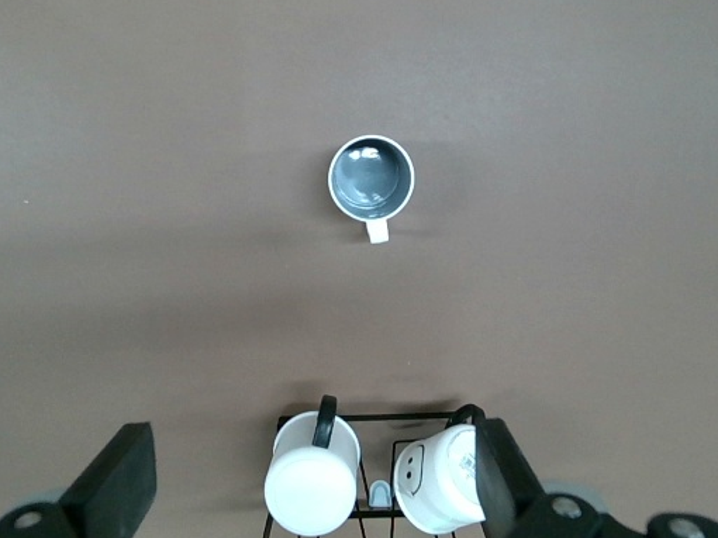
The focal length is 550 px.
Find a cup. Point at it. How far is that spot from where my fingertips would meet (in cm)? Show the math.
Where the fingertips would meet: pixel (315, 430), depth ≈ 16.4 cm
Cup: pixel (311, 476), depth ≈ 48.2 cm
Ahead = object depth - fingertip depth = 48.2 - 16.4 = 31.8 cm
Right of the fingertips ≈ -2.4 cm
Down from the fingertips ≈ 15.8 cm
Distance = √(ahead² + right² + down²) = √(31.8² + (-2.4)² + 15.8²) = 35.6 cm
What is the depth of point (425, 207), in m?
0.622
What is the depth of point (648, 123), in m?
0.607
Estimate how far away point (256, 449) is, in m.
0.666
